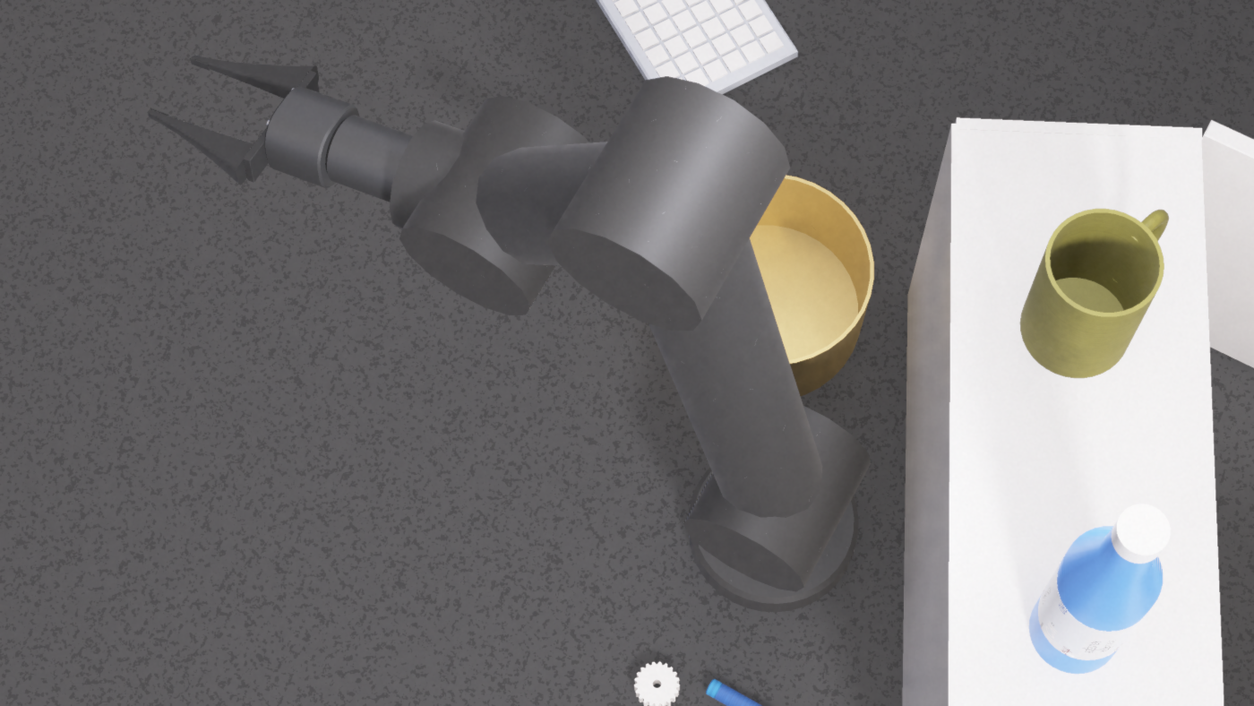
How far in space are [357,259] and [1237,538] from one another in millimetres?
777

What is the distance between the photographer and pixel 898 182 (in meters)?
1.937

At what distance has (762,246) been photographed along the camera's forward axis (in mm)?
1913

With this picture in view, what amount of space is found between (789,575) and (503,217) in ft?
1.327

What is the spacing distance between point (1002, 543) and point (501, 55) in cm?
73.8

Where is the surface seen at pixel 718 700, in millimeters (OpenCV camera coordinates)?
(73, 277, 1767)

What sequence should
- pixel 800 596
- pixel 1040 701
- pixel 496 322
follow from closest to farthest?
pixel 1040 701
pixel 800 596
pixel 496 322

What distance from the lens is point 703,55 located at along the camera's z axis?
1.967 metres

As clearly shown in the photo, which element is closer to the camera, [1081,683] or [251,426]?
[1081,683]

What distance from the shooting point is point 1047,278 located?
143.5cm

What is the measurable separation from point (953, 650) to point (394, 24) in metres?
0.848

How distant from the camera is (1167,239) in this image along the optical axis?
156.2 centimetres

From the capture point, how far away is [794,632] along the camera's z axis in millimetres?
1795

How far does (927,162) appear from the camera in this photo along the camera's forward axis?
1943 mm

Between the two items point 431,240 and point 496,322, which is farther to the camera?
point 496,322

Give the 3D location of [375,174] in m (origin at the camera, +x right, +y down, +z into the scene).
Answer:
(-0.176, -0.125, 1.553)

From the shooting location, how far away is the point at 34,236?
193.5 cm
